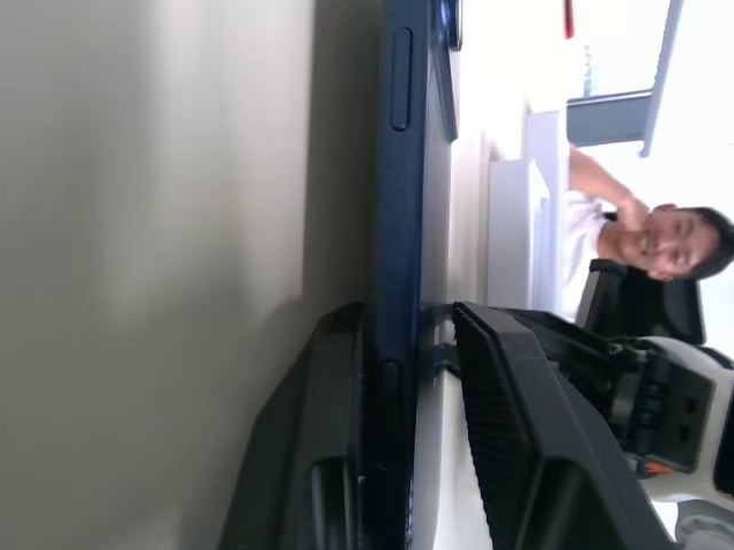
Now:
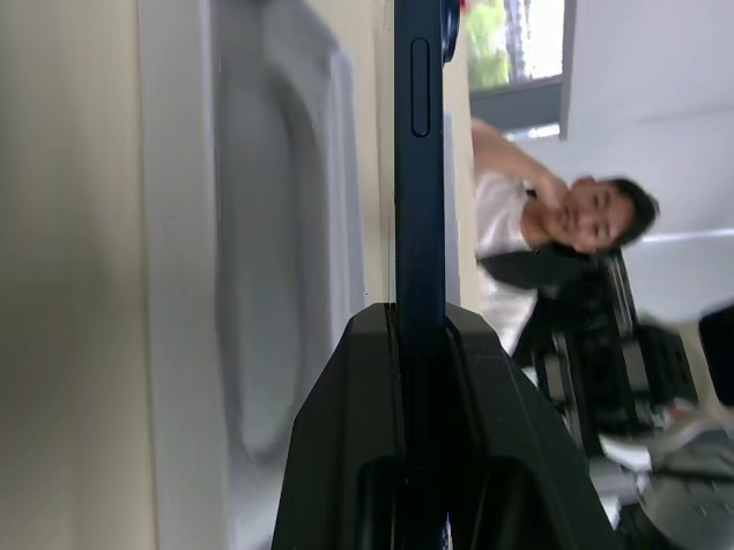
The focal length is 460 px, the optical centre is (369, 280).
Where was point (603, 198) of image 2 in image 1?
[686, 224]
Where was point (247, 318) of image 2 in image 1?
hidden
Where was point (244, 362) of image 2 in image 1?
hidden
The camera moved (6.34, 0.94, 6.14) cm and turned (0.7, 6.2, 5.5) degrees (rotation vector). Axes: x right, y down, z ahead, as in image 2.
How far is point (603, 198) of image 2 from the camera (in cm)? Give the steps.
Match in image 1: (686, 224)
Lens distortion: small
Without the rotation = (686, 224) rotated by (-0.7, -6.2, -5.5) degrees = (611, 207)
Disparity in y = 207 − 198 = 9 px, too small to triangulate
Depth ≈ 98.1 cm
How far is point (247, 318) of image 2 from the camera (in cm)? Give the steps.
Match in image 1: hidden, so can't triangulate
Depth ≈ 13.7 cm
